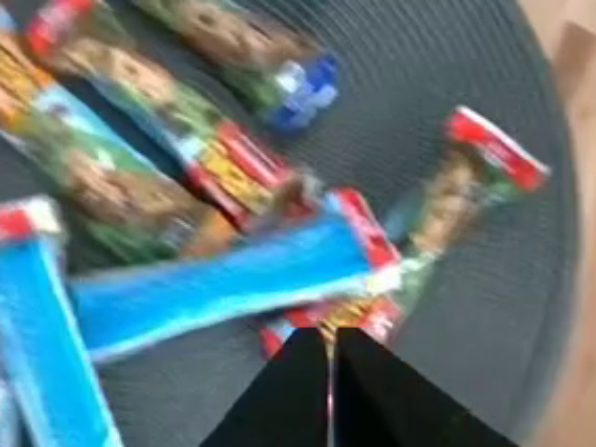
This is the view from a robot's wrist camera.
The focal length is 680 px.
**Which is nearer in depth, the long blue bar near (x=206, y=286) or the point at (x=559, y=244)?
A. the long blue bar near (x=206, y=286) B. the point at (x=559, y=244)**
A.

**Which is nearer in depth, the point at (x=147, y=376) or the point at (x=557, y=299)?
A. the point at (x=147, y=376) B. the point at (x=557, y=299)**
A.

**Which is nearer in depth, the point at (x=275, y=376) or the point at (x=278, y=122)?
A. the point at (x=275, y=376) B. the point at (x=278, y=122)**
A.

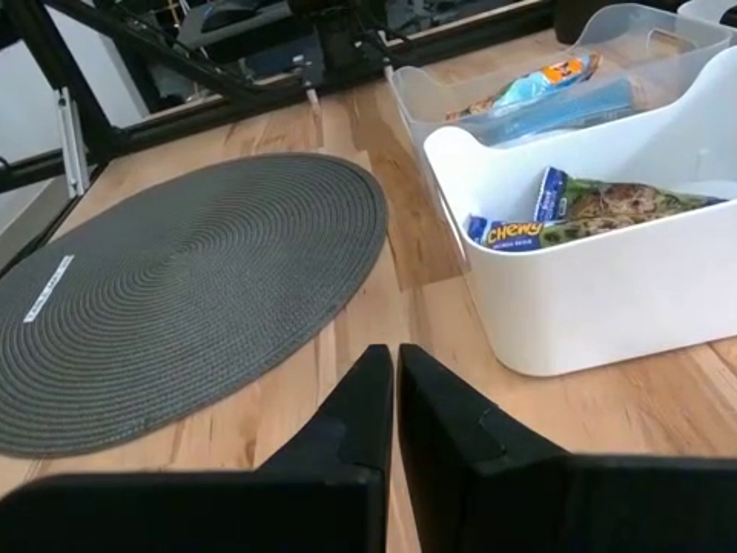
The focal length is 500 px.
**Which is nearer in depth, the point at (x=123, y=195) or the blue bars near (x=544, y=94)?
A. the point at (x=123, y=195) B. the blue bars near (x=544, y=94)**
B.

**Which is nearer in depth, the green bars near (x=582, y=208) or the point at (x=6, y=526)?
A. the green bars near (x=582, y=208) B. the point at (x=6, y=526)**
B.

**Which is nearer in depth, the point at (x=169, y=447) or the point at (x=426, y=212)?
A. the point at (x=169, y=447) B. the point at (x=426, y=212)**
A.

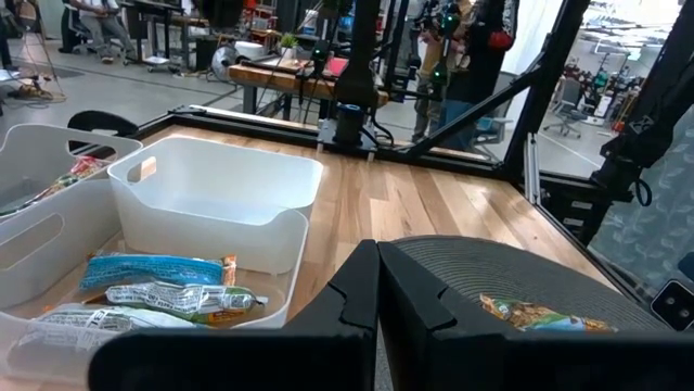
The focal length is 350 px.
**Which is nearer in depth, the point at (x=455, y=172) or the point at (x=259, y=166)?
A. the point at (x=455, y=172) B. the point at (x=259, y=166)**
B.

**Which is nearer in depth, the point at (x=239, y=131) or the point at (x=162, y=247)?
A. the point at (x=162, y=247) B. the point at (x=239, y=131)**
A.

